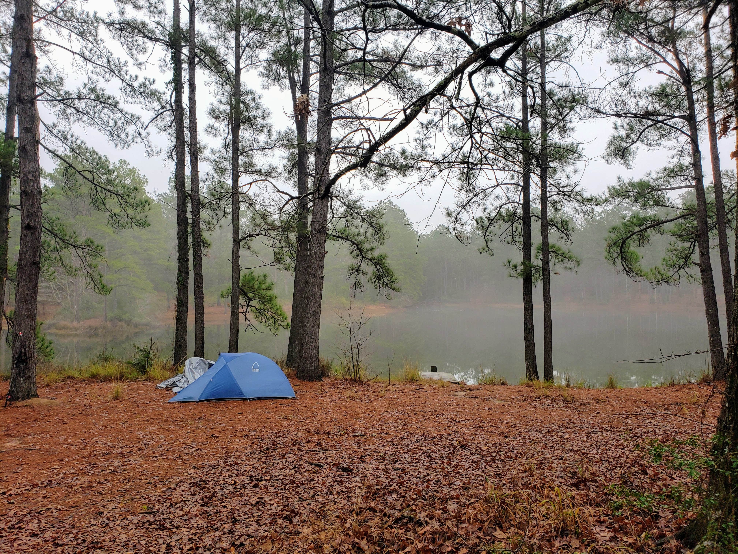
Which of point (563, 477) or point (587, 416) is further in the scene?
point (587, 416)

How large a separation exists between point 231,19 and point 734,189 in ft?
37.3

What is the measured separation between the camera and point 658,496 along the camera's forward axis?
8.74 ft

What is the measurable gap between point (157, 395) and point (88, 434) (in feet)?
7.07

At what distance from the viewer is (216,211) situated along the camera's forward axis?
868cm

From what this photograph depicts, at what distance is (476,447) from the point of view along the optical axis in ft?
13.2

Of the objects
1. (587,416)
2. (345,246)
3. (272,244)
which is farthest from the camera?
(345,246)

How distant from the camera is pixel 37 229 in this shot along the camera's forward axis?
229 inches

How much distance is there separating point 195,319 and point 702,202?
1063 centimetres

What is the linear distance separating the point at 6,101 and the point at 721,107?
12.5m

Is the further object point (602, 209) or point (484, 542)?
point (602, 209)

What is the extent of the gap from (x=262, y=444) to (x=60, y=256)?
297 inches

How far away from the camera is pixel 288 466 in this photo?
3656 millimetres

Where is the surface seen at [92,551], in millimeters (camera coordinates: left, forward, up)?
(1638, 2412, -1623)

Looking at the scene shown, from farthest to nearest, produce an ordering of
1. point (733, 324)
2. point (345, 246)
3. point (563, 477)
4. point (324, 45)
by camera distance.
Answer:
point (345, 246)
point (563, 477)
point (324, 45)
point (733, 324)

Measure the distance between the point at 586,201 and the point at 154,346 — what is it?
16.0 metres

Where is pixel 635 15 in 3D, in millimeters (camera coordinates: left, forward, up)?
(-2221, 3395, 2175)

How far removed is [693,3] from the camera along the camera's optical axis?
2.75 meters

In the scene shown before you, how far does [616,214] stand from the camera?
3647 centimetres

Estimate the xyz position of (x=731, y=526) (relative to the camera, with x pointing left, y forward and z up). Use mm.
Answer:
(-1682, 1890, -1159)

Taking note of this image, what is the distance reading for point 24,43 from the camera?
19.1 ft

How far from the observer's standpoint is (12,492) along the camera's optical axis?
318 cm

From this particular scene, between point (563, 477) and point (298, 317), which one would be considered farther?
point (298, 317)
